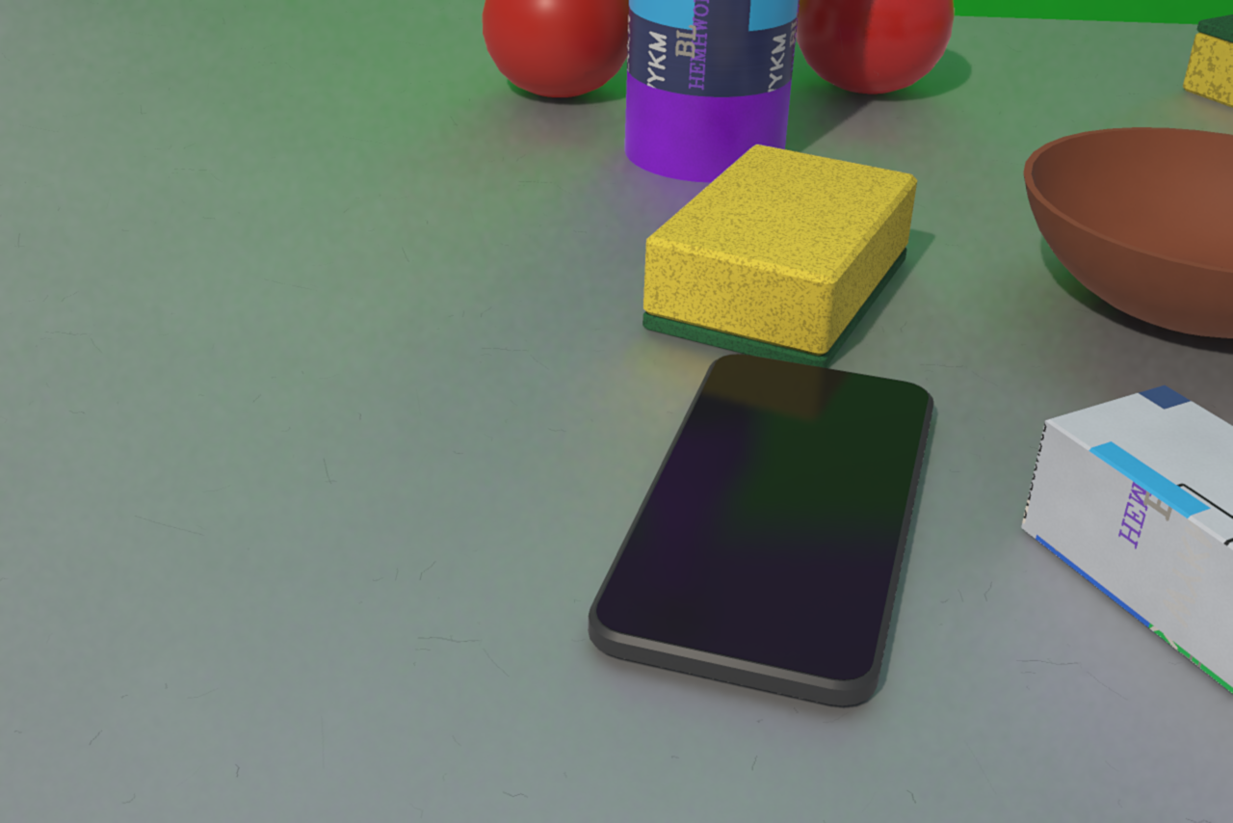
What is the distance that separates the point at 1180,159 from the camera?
58.2 cm

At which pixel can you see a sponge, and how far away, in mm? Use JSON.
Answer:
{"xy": [778, 255], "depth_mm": 481}

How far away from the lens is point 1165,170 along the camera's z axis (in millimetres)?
583

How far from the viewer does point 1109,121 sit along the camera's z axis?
2.352 ft

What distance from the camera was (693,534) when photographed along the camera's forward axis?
39.0cm

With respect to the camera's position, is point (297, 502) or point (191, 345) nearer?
point (297, 502)

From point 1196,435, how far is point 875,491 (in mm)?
90

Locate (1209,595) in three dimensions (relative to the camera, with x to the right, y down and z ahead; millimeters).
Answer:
(149, 46, 351)

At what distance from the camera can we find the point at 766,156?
1.839 ft

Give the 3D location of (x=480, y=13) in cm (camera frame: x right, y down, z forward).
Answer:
(-8.3, -24.3, 85.2)

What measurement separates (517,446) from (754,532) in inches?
3.49

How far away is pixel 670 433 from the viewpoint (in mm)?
450

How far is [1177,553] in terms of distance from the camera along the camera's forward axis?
1.172ft

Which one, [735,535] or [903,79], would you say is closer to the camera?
[735,535]

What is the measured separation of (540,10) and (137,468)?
0.35 meters

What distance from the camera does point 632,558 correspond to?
38.0 cm

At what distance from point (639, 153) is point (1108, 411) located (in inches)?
11.96

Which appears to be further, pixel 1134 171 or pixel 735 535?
pixel 1134 171
